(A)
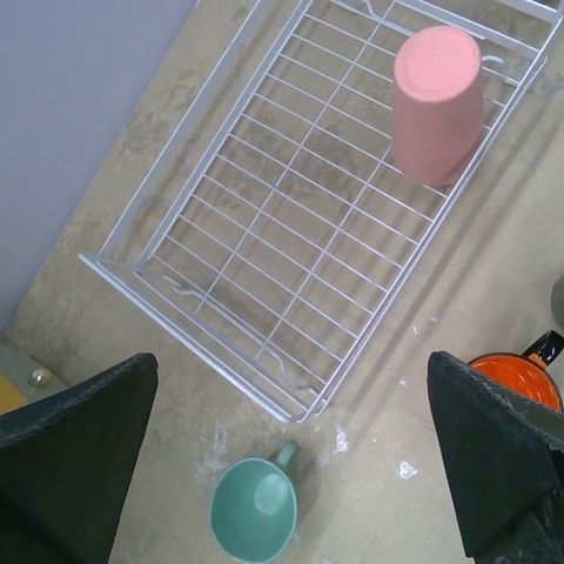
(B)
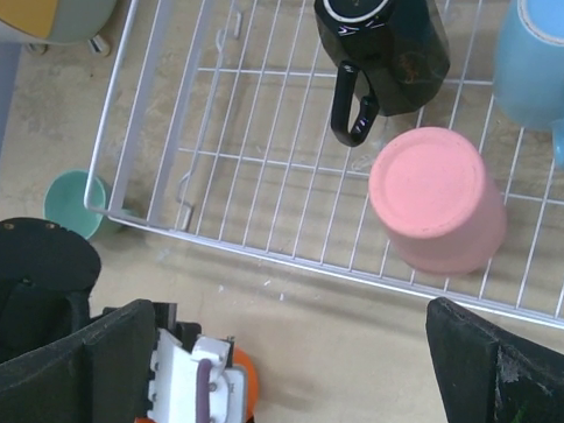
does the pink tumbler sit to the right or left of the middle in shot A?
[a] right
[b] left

[a] right

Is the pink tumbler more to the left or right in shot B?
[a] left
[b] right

[b] right

